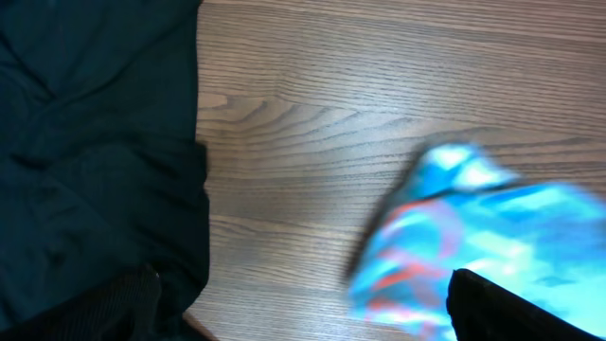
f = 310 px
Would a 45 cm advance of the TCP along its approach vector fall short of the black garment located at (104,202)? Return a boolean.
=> false
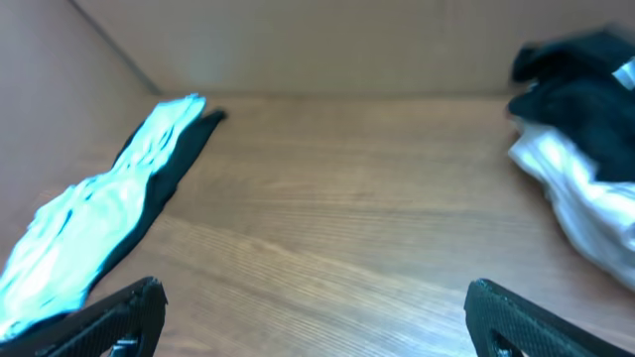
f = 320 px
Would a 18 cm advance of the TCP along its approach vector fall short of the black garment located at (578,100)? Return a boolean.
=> true
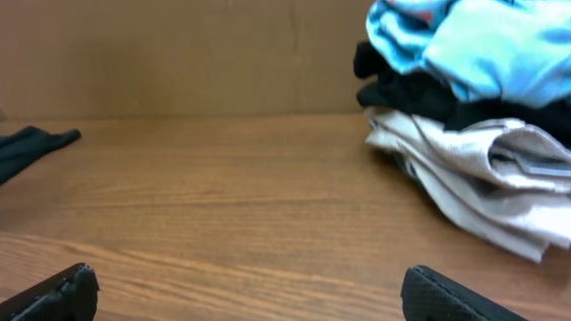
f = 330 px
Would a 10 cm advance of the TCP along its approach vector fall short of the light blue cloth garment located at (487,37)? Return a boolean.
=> true
